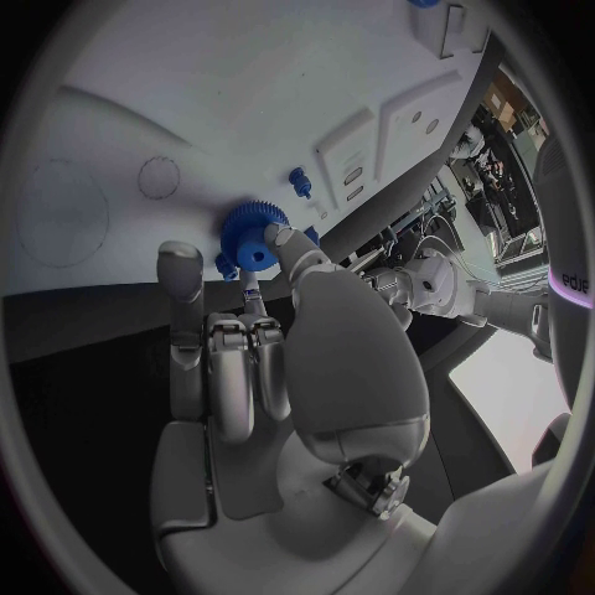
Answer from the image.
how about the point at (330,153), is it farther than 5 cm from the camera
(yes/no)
Yes.
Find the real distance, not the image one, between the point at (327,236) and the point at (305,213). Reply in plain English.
A string stretched from the point at (327,236) to the point at (305,213) would measure 13.0 cm.
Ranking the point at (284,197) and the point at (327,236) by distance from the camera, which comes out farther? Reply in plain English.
From the camera's viewpoint, the farther of the point at (284,197) and the point at (327,236) is the point at (327,236).
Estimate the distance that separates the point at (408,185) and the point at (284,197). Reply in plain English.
The real-world distance between the point at (408,185) and the point at (284,197) is approximately 31.9 cm.
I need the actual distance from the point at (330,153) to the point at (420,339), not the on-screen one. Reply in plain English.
Measured point to point, the point at (330,153) and the point at (420,339) are 315.1 cm apart.
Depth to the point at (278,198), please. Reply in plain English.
Looking through the camera, the point at (278,198) is about 13.9 cm away.
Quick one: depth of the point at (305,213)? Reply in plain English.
Measured from the camera, the point at (305,213) is 18.9 cm away.
